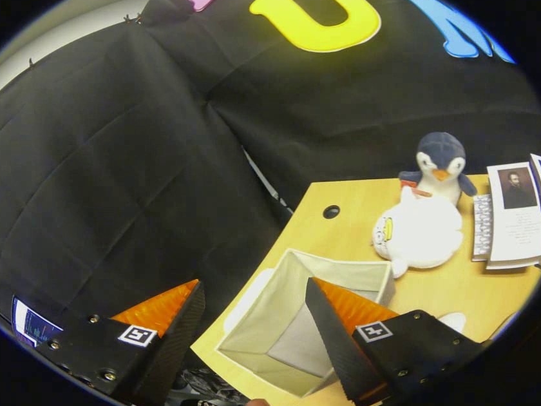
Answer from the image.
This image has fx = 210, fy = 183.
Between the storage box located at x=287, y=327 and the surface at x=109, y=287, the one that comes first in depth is the storage box located at x=287, y=327.
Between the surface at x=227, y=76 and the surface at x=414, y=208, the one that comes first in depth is the surface at x=414, y=208.
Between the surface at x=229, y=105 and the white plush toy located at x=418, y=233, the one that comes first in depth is the white plush toy located at x=418, y=233.
